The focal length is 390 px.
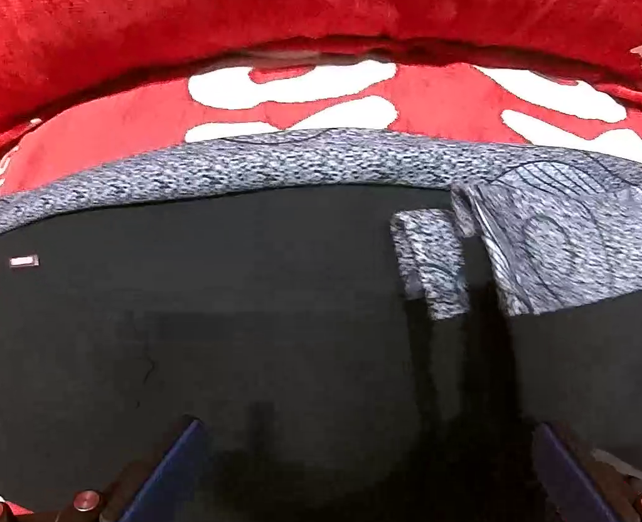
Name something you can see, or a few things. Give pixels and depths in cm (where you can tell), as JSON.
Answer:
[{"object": "pants", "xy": [240, 331], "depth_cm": 15.8}, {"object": "small pale label", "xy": [22, 260]}, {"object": "grey patterned waistband", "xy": [265, 171], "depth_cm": 18.0}]

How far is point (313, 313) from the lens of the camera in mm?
158

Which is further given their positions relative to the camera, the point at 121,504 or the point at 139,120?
the point at 139,120

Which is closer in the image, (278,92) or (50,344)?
(50,344)

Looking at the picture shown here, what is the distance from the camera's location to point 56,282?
0.178 meters

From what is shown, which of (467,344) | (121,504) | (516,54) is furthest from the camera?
(516,54)

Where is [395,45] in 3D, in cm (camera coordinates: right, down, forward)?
(4.6, -14.9, 23.2)

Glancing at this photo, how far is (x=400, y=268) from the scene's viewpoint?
0.523 feet

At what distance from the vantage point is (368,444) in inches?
5.29

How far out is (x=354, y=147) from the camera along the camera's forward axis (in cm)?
17.7

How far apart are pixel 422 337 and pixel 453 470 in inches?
2.17

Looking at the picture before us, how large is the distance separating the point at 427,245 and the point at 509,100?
0.147 meters

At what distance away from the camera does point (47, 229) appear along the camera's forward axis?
0.612ft

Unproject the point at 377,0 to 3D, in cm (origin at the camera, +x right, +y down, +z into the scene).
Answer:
(2.7, -15.1, 18.4)

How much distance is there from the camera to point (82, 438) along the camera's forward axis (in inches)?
5.90

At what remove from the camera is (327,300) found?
159mm

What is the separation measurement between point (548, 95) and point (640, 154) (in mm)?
84
